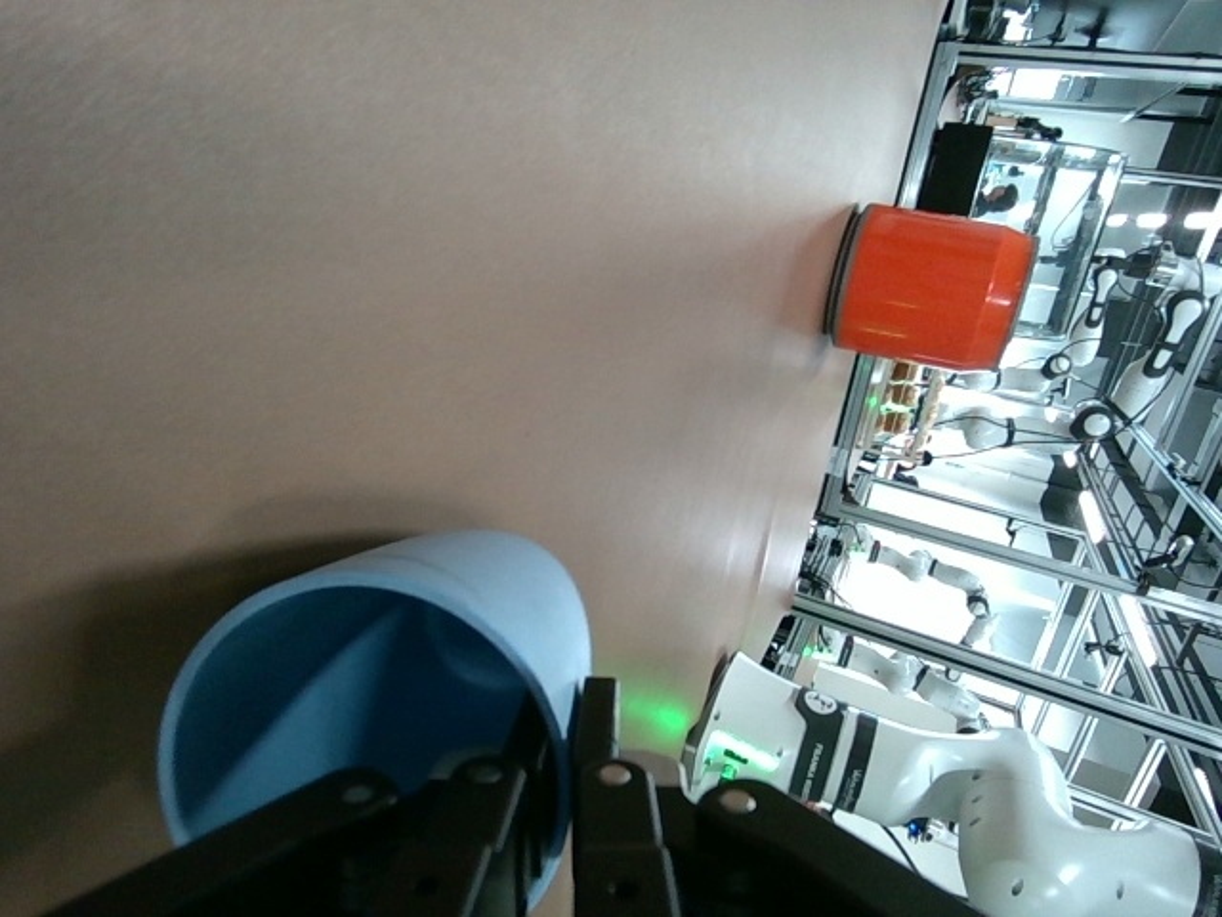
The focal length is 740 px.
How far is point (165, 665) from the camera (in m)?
0.15
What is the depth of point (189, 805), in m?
0.14
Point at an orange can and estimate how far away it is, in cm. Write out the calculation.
Location: (927, 285)
Edges: (915, 361), (944, 215)
Apparent size = √((944 − 915)² + (361 − 215)²) = 149 px
True size ≈ 17.3 cm
Depth = focal length × true size / apparent size = 740 × 17.3 / 149 = 85.9 cm
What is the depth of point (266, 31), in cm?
13.7
